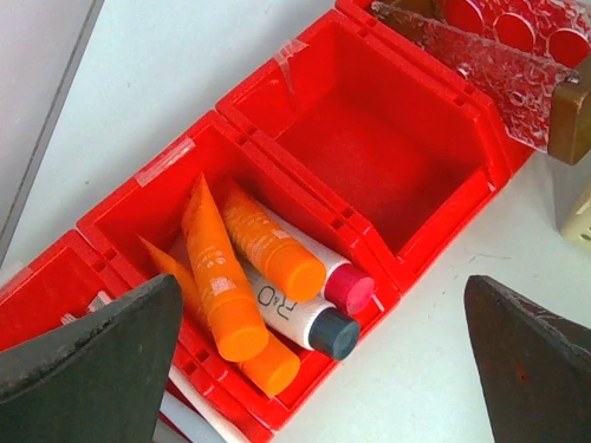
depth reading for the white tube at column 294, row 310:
0.307 meters.
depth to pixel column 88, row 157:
0.451 meters.
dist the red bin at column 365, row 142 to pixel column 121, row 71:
0.241 meters.
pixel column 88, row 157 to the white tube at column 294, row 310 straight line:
0.254 meters.
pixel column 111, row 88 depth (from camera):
0.477 meters.
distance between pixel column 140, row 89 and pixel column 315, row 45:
0.183 meters.
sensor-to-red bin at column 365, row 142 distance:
0.422 meters.
